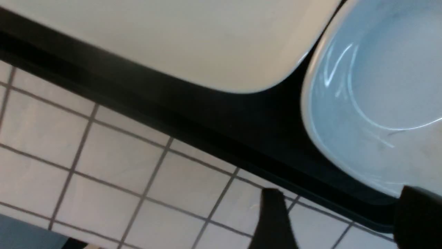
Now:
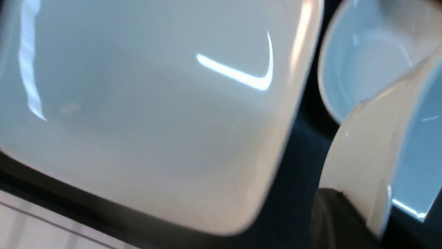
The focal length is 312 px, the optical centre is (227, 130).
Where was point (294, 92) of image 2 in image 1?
out of view
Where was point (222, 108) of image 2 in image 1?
out of view
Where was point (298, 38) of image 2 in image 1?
out of view
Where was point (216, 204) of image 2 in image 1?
[243, 70]
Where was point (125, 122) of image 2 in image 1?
out of view
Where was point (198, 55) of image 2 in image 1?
out of view
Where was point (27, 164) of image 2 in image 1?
out of view
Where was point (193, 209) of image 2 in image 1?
[205, 75]
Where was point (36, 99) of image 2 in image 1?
out of view
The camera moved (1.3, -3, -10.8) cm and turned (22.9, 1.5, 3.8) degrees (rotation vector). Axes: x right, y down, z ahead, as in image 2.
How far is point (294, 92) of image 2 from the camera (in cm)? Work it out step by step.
Same point in image 1: out of view, so can't triangulate
Depth by eye ~ 27.3 cm
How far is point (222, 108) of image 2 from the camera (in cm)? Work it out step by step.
Same point in image 1: out of view, so can't triangulate
Depth by eye ~ 27.4 cm
